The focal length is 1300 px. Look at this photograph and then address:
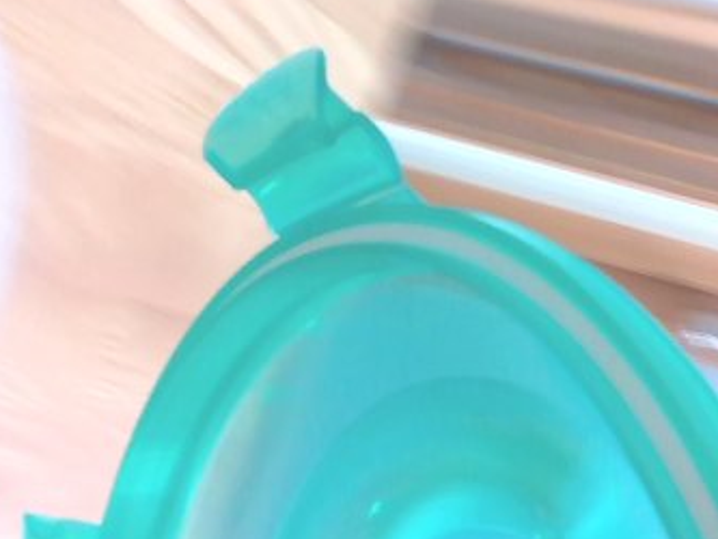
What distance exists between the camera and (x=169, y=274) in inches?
23.06

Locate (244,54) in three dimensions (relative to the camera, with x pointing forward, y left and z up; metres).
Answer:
(0.587, 0.051, 0.096)

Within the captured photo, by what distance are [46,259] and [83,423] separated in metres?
0.086

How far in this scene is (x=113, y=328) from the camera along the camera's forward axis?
0.560 meters

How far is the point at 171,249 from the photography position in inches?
22.90

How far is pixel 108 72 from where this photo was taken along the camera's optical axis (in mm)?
507

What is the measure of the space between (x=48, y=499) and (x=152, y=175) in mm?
139

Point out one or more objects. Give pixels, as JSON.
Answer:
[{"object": "lid", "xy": [466, 486]}]

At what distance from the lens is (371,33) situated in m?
0.692

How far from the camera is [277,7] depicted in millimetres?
599

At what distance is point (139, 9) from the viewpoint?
51.1cm

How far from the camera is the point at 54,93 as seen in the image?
484 millimetres

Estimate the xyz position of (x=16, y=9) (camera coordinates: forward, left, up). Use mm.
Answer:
(452, 116, 89)
